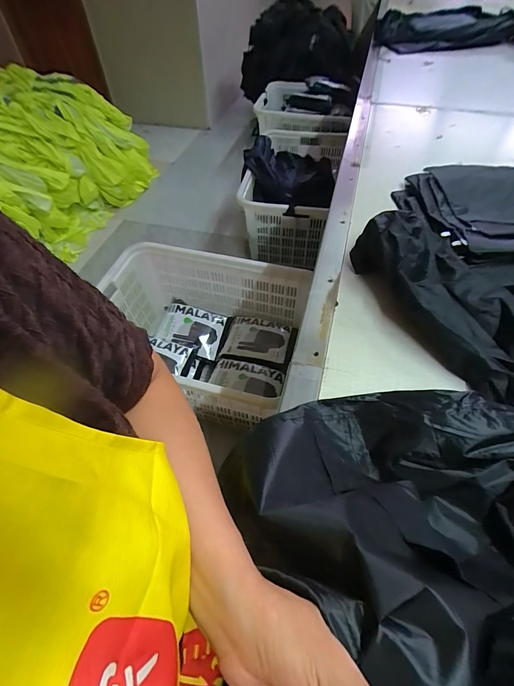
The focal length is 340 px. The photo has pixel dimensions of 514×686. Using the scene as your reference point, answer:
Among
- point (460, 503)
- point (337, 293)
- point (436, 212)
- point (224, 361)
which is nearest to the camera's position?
point (460, 503)

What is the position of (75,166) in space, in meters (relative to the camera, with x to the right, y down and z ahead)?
(-0.948, -0.926, 1.782)

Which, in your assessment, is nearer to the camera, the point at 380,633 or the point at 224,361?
the point at 380,633

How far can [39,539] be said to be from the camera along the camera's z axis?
0.138 metres

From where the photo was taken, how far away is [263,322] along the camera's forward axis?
143.8 centimetres

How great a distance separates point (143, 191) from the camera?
206.0cm

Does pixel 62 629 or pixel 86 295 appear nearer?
pixel 62 629

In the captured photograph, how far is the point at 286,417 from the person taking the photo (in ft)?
1.453

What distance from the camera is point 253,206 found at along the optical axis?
1.525m

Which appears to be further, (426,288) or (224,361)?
(224,361)

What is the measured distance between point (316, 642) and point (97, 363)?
21.3 centimetres

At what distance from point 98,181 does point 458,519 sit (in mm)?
2242

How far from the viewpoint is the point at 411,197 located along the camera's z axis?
77.5cm

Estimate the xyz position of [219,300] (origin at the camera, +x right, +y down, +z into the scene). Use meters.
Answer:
(-0.161, -0.181, 1.470)

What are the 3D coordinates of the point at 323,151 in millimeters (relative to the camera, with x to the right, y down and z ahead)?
(400, -1145, 2036)

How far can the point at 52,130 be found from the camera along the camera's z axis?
5.885ft

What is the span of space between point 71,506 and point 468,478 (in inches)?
15.46

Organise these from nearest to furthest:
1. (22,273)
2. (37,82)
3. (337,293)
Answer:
1. (22,273)
2. (337,293)
3. (37,82)

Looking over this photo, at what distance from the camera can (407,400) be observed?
0.443m

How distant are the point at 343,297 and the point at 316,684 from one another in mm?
524

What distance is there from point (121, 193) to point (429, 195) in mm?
1806

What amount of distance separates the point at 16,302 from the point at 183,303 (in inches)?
52.00

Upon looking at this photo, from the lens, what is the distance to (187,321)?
1400mm
